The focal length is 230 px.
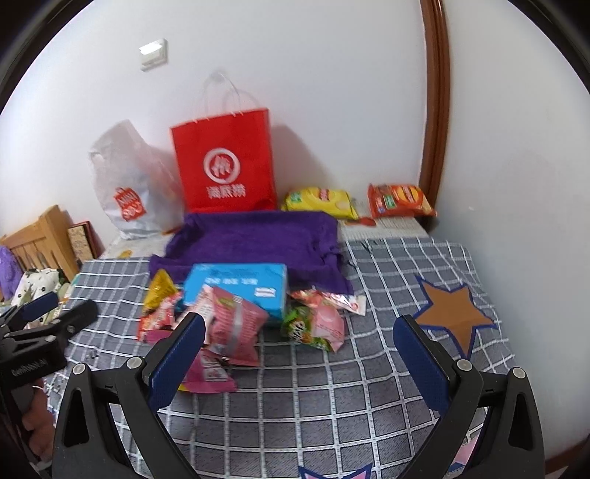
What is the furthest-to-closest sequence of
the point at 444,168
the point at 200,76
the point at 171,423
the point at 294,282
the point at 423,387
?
the point at 444,168, the point at 200,76, the point at 294,282, the point at 171,423, the point at 423,387

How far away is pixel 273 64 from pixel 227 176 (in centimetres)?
32.5

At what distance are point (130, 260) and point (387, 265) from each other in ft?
1.867

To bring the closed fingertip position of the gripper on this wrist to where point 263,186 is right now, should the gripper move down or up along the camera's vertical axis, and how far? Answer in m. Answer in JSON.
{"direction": "up", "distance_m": 0.187}

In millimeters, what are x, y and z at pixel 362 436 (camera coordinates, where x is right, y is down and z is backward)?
(71, 211, -187)

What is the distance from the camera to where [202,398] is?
8.73 inches

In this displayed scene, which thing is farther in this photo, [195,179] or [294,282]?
[195,179]

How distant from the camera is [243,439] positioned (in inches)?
7.37

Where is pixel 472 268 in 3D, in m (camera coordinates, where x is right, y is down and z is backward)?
(0.411, 0.041, -0.424)

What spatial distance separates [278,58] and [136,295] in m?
0.642

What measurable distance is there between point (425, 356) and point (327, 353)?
23.1 centimetres

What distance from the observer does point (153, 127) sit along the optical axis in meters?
0.488

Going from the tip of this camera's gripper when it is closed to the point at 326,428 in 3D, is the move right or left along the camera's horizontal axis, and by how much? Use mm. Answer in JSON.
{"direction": "right", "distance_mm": 29}

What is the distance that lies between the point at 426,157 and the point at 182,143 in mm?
675

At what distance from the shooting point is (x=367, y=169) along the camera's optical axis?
0.623 metres

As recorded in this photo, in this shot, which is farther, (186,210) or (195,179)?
(186,210)

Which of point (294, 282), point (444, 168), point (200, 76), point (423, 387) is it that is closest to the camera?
point (423, 387)

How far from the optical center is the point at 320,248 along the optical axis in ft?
1.402

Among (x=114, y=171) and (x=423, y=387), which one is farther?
(x=114, y=171)

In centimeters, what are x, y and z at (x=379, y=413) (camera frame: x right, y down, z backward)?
(9.4, 19.2, -20.5)

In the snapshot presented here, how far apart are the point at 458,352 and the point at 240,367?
1.026 feet

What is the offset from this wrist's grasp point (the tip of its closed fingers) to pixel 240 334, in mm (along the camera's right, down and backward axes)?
(-67, 56, -107)

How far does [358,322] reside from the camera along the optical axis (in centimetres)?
31.9

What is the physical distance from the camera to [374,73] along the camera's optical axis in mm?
451

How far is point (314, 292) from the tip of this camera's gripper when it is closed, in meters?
0.216

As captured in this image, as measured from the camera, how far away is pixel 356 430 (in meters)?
0.194

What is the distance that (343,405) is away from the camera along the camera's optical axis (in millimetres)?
220
